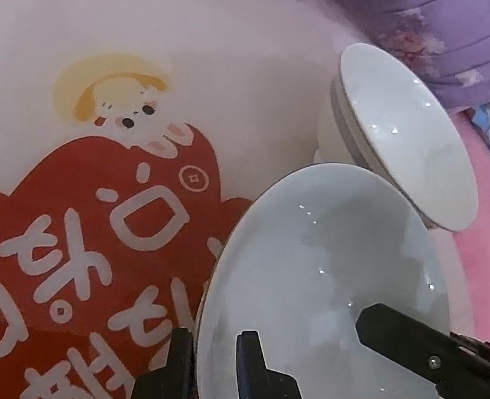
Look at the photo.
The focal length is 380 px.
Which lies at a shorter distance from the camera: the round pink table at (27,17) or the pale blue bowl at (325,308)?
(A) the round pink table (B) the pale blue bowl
(B)

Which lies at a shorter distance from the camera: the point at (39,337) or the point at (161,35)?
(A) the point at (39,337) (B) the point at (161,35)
(A)

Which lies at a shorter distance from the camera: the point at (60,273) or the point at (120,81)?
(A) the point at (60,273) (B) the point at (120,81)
(A)

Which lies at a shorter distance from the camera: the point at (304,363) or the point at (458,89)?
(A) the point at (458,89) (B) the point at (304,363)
(B)

